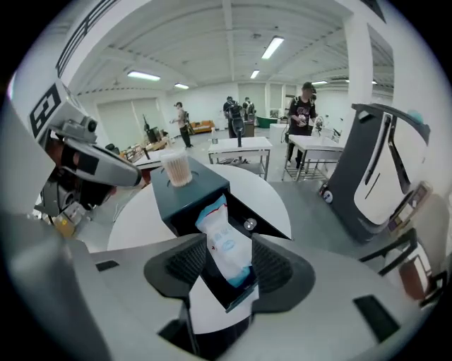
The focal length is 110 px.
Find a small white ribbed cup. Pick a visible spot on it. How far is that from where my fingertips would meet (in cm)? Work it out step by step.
Where the fingertips would meet: pixel (221, 233), depth ≈ 10.7 cm
Small white ribbed cup: pixel (174, 162), depth ≈ 20.2 cm
Forward = object depth - fingertip depth = 20.2 - 10.7 = 9.5 cm
Right of the fingertips ≈ -10.1 cm
Down from the fingertips ≈ -9.4 cm
Straight-line distance = sqrt(forward^2 + right^2 + down^2) = sqrt(9.5^2 + (-10.1)^2 + (-9.4)^2) = 16.8 cm
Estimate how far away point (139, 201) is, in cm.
31.1
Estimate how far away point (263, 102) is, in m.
5.071
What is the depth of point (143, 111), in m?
3.522
